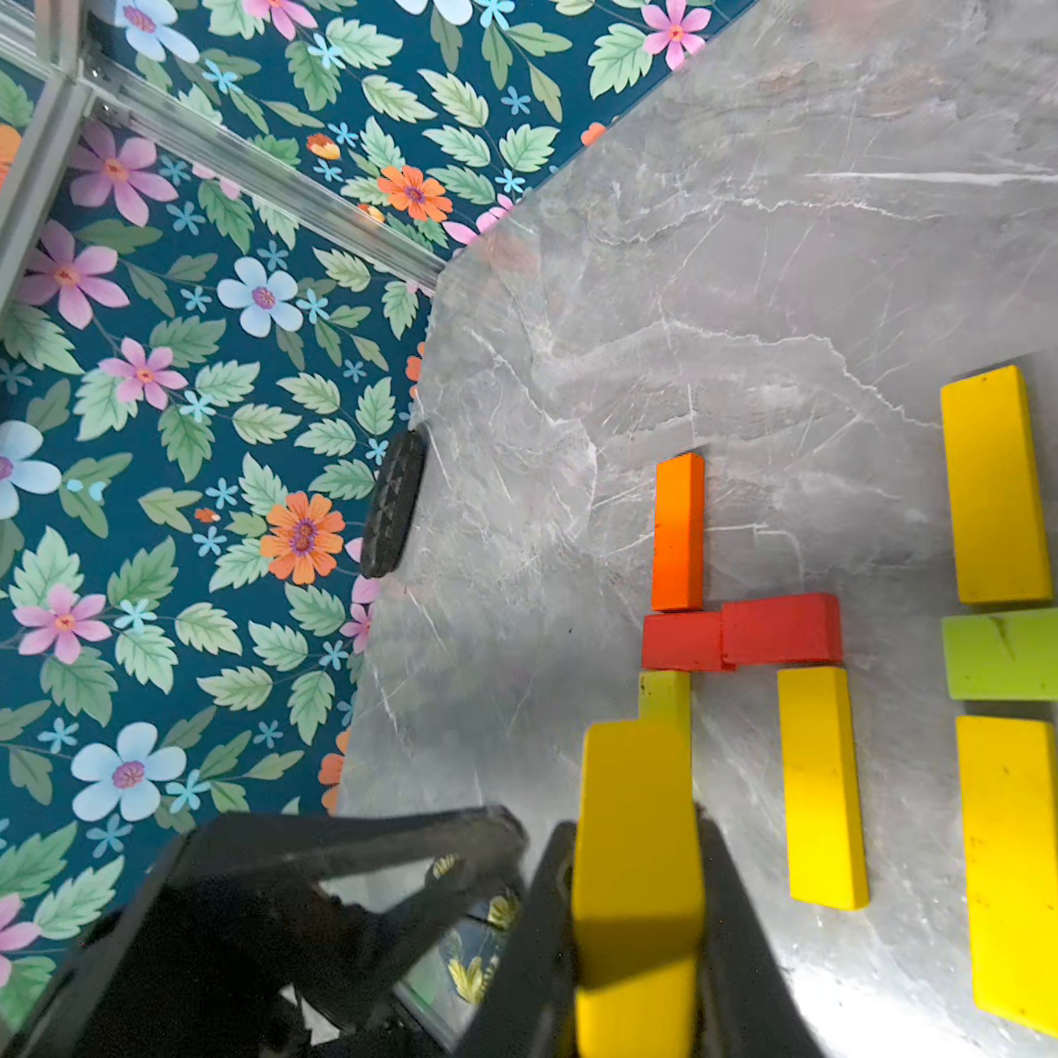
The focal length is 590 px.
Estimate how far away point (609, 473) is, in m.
0.434
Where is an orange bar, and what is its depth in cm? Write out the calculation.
Pixel: (680, 533)
Edge pixels: (677, 611), (681, 455)
Size in pixels = √((681 − 677)² + (611 − 455)²) = 156 px
True size ≈ 8.9 cm
Depth = focal length × true size ÷ size in pixels = 590 × 8.9 ÷ 156 = 33.7 cm
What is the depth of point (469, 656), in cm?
51.7
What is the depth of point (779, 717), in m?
0.280
